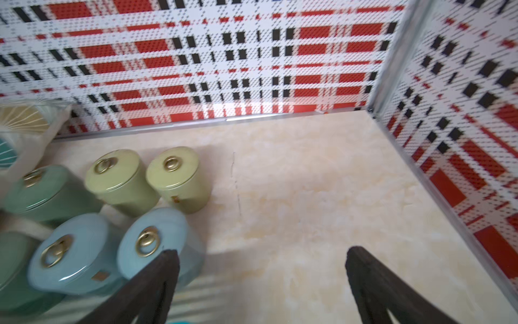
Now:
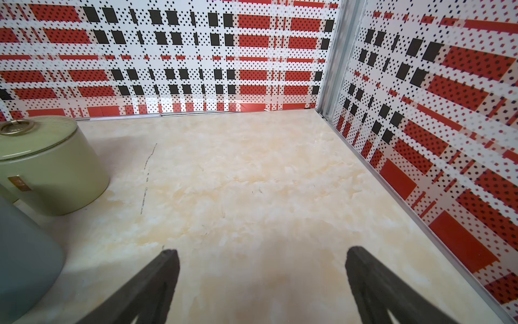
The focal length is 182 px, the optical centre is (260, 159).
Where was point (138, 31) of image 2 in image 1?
[212, 51]
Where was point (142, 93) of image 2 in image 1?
[210, 101]
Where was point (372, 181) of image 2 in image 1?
[423, 194]
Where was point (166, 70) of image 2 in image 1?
[231, 81]
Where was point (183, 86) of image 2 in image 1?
[244, 93]
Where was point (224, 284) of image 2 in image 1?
[309, 272]
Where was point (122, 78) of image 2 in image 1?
[196, 90]
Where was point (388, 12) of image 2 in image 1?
[464, 23]
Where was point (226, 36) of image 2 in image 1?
[286, 47]
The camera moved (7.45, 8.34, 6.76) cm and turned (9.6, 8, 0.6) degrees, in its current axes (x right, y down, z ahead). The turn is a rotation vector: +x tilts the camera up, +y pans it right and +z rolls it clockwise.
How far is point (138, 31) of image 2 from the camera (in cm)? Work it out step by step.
Same point in image 1: (212, 51)
Lens distortion: small, but non-square pixels can throw off triangulation
Depth by eye ≈ 36.8 cm
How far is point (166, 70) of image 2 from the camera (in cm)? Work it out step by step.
Same point in image 1: (231, 81)
Lens distortion: small, but non-square pixels can throw off triangulation
Depth by eye ≈ 41.9 cm
